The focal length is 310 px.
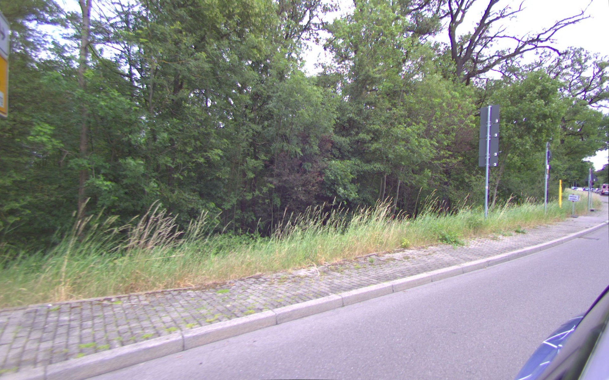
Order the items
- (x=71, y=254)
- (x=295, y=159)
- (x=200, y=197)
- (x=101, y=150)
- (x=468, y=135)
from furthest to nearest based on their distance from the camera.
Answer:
(x=468, y=135) > (x=295, y=159) > (x=200, y=197) > (x=101, y=150) > (x=71, y=254)

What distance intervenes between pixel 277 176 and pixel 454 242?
7.27m

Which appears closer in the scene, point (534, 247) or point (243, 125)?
point (534, 247)

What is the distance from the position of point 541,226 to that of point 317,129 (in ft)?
30.0

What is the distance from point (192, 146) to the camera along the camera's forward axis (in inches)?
417

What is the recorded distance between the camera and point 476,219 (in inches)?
374

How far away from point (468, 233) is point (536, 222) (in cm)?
577

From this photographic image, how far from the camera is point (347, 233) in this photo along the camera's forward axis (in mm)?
6818

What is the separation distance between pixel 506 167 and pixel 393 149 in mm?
10626

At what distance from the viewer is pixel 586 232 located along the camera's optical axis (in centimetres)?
1092

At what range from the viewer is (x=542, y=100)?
17627 millimetres

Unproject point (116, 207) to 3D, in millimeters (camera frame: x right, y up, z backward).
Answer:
(-5894, -655, -10073)

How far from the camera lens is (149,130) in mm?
9094

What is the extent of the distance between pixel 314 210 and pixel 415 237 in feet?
23.6

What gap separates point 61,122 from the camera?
813cm

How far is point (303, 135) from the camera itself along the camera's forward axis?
43.3 feet

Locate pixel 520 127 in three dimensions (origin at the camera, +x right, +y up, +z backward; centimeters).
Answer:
(1307, 339, -1866)

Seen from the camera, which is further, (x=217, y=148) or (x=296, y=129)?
(x=296, y=129)

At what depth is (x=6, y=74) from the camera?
456 cm

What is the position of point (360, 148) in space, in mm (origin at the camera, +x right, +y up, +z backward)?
(2862, 1710, -14929)

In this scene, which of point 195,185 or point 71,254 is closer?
point 71,254

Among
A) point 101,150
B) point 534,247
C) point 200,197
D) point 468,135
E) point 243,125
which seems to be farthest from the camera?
point 468,135

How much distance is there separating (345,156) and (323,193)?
276cm
